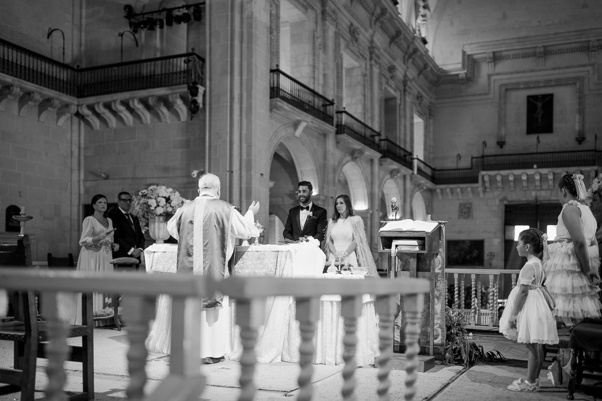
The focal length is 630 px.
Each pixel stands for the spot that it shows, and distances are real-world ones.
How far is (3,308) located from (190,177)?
9212 mm

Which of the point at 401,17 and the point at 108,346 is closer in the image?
the point at 108,346

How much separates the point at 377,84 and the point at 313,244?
1552 cm

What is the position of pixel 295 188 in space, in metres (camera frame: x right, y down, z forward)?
(-0.16, -0.32, 17.58)

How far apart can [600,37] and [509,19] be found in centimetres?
369

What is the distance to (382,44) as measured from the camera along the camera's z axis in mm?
21234

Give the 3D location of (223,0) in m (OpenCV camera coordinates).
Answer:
(-1.49, -3.85, 12.16)

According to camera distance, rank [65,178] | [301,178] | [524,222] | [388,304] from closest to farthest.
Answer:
[388,304] → [65,178] → [301,178] → [524,222]

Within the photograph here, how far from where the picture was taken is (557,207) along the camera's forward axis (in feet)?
81.3

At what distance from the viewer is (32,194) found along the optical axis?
1191 centimetres

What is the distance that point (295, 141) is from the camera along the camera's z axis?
15320 mm

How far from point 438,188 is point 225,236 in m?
22.2

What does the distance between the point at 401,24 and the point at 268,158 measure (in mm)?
10943

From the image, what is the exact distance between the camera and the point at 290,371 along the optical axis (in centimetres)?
525

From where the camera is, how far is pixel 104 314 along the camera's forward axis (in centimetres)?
786

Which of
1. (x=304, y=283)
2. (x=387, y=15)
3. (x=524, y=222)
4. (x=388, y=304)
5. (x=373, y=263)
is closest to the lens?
(x=304, y=283)

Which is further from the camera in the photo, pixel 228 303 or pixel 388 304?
pixel 228 303

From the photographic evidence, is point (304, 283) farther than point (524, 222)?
No

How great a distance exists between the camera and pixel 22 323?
3.87 metres

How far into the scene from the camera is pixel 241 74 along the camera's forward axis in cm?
1219

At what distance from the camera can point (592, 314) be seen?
4.60 m

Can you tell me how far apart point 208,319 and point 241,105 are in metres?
7.07

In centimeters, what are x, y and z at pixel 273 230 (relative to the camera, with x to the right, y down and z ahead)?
(-84, 91, 1923)
